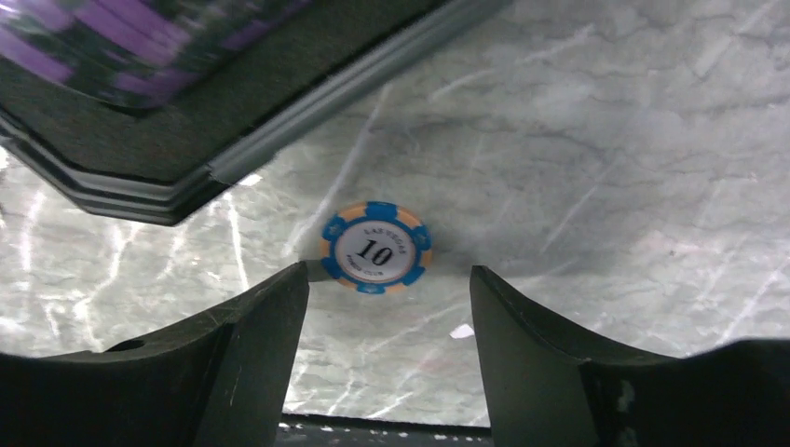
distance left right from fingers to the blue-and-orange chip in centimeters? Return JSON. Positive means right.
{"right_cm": -0.3}
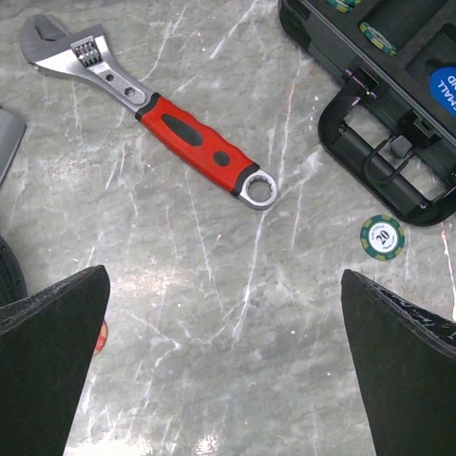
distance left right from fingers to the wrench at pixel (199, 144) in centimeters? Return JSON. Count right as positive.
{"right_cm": -2.9}
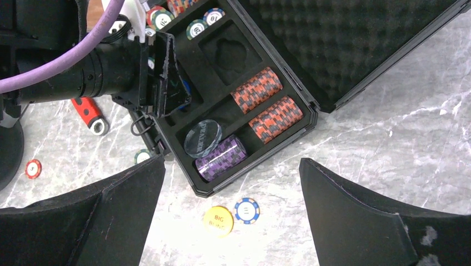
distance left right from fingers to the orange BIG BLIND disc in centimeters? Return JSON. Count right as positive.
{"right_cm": -3.1}
